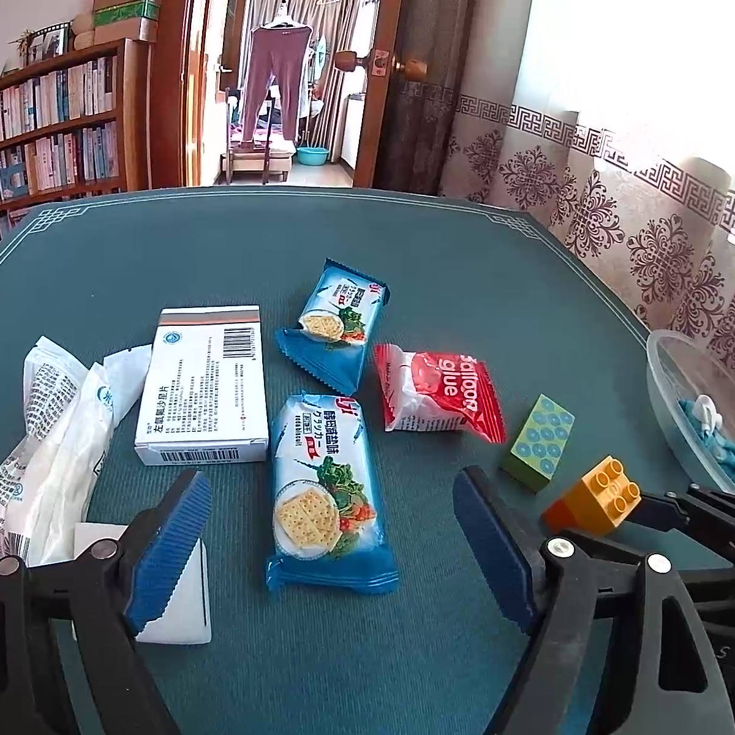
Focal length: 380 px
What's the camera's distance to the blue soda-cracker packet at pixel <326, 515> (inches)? 5.5
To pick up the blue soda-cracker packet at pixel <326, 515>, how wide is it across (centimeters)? 4.4
